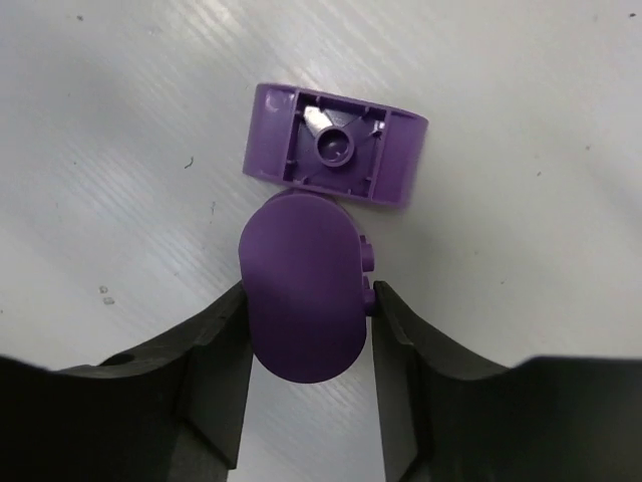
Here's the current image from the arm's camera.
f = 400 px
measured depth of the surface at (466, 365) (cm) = 7.2
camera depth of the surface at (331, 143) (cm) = 13.1
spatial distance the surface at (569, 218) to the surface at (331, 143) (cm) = 10.0
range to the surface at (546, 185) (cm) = 15.2
